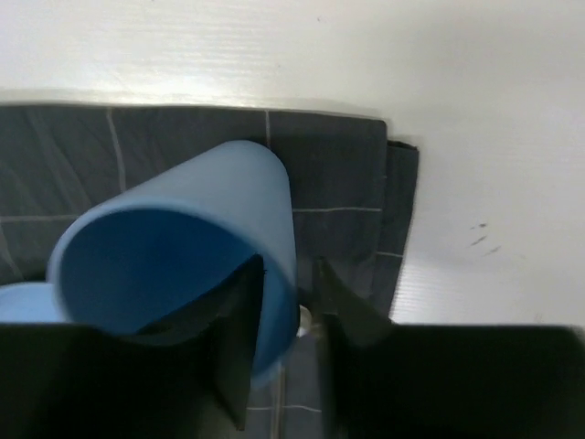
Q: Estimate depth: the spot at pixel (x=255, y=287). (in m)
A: 0.125
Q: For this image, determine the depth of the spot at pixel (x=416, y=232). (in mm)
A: 257
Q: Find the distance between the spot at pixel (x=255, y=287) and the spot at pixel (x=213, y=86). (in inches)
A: 6.1
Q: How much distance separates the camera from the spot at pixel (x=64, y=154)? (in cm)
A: 23.9
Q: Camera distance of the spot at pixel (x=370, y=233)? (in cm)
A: 25.3
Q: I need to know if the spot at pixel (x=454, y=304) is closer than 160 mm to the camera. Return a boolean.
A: False
